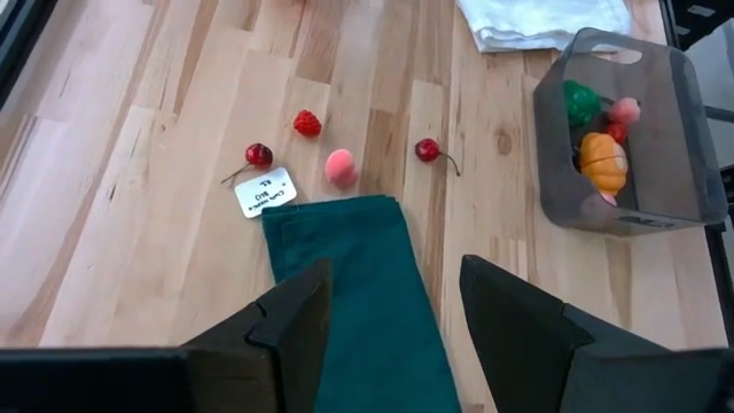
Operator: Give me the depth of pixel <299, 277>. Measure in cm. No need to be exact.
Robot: Approximately 9 cm.
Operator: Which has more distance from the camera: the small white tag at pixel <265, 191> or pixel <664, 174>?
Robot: Pixel <664, 174>.
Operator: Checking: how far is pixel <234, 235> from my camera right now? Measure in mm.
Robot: It's about 324 mm away.
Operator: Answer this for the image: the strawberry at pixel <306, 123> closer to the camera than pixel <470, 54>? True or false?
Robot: True.
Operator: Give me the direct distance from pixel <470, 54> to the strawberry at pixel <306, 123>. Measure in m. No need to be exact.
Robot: Around 0.23 m.
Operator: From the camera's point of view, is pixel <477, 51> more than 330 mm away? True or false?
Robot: True.
